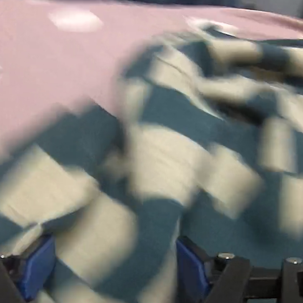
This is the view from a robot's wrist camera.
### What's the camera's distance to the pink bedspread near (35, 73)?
0.296 meters

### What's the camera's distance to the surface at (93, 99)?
0.276 meters

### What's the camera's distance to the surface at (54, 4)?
0.450 meters

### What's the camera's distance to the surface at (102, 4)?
0.459 meters

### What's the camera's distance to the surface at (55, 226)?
0.151 meters

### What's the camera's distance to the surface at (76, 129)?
0.222 meters

